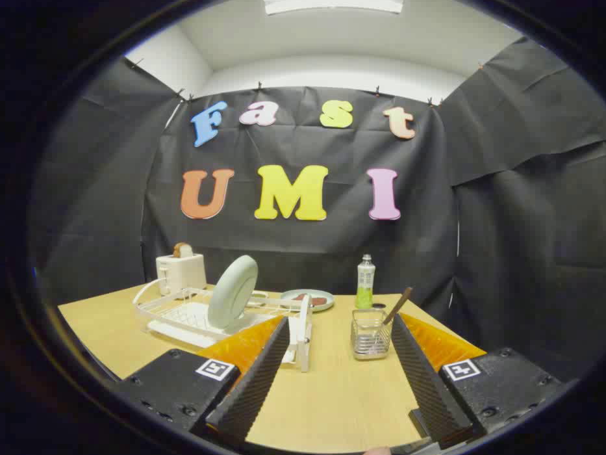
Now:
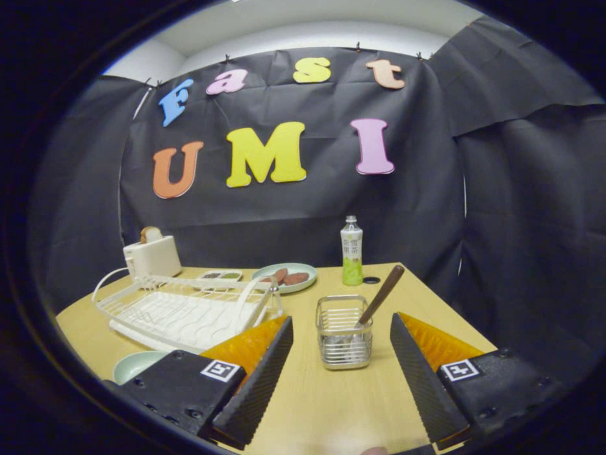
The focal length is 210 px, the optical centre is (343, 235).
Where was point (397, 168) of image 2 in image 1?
[403, 214]
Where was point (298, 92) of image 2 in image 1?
[323, 136]
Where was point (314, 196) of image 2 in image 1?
[331, 235]
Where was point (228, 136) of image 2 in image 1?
[259, 170]
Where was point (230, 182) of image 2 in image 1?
[257, 214]
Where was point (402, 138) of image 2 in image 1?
[409, 187]
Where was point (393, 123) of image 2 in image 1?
[402, 173]
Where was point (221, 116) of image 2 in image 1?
[253, 149]
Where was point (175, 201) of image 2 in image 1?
[203, 223]
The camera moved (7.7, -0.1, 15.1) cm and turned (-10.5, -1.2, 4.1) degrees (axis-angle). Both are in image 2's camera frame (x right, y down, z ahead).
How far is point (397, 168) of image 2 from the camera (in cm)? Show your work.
Same point in image 1: (403, 214)
Lens distortion: too large to triangulate
Depth: about 85.0 cm
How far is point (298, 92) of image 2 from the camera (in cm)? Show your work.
Same point in image 1: (323, 136)
Lens distortion: too large to triangulate
Depth: about 74.0 cm
